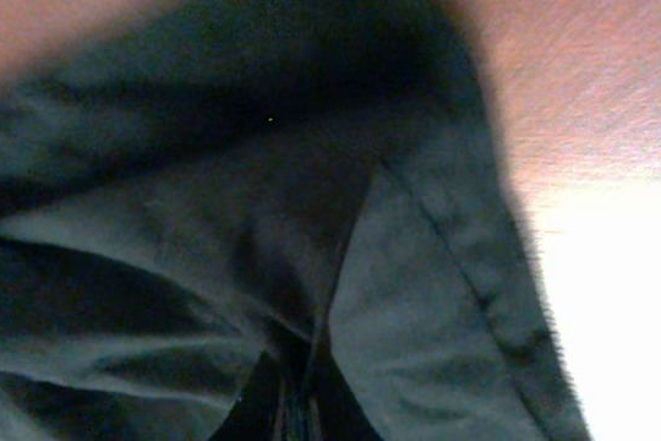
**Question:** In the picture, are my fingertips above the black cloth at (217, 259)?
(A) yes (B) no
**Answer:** (B) no

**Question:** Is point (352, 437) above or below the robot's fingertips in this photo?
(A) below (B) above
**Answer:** (A) below

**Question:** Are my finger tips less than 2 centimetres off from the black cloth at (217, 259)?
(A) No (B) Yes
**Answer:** (A) No

